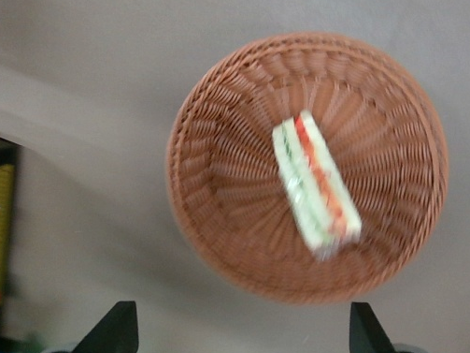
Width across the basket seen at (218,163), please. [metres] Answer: 0.288 metres
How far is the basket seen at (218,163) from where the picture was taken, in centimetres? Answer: 42.9 centimetres
